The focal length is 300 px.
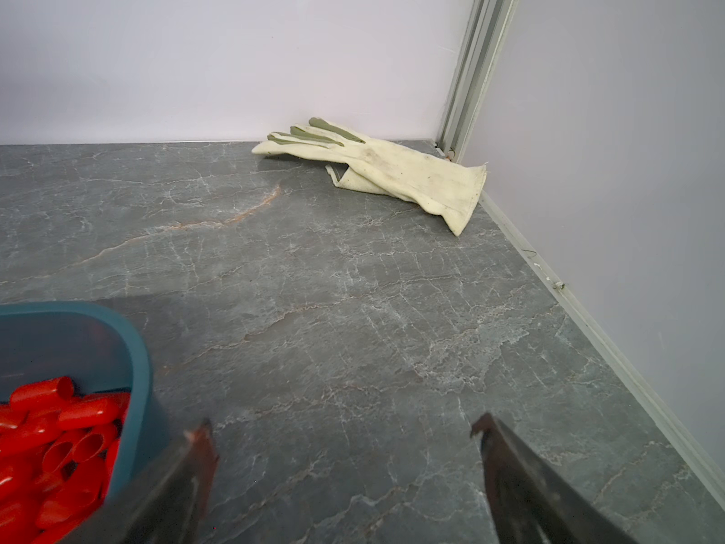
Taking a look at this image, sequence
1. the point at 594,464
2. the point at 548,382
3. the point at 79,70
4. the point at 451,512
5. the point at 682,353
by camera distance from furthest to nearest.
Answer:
1. the point at 79,70
2. the point at 682,353
3. the point at 548,382
4. the point at 594,464
5. the point at 451,512

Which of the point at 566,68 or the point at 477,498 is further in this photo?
the point at 566,68

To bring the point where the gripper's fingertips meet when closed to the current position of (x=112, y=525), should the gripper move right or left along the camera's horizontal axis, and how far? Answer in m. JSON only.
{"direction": "left", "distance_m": 0.037}

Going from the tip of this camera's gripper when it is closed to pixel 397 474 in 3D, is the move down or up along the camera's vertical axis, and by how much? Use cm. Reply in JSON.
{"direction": "down", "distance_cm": 4.9}

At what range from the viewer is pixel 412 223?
0.999 feet

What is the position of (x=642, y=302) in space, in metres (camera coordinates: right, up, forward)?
(0.224, -0.023, 0.260)

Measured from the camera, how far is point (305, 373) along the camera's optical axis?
0.189m

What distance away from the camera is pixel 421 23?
374mm

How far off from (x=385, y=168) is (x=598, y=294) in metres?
0.222

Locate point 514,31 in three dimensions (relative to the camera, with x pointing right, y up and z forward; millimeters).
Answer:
(170, 254, 349)

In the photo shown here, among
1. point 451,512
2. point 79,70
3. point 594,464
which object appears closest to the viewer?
point 451,512

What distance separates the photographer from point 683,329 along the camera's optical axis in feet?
0.783

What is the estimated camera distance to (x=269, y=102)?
373 mm

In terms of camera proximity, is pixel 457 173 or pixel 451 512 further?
pixel 457 173

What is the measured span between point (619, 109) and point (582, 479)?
0.882 ft

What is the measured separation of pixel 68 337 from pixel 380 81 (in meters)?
0.407

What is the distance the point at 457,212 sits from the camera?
30.5 centimetres

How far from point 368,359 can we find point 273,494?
86 mm

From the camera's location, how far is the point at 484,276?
0.882 feet

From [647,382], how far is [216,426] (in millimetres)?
283

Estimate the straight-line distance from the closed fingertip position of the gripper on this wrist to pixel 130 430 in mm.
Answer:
74

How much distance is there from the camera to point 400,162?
13.48 inches

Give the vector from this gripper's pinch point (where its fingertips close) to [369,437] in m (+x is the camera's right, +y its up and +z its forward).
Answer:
(0.009, -0.036, 0.075)

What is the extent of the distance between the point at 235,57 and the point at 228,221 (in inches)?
7.77

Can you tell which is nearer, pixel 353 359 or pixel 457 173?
pixel 353 359

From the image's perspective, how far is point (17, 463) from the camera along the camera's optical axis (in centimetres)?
12.6

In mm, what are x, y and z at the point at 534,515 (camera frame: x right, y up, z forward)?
(39, -51, 73)
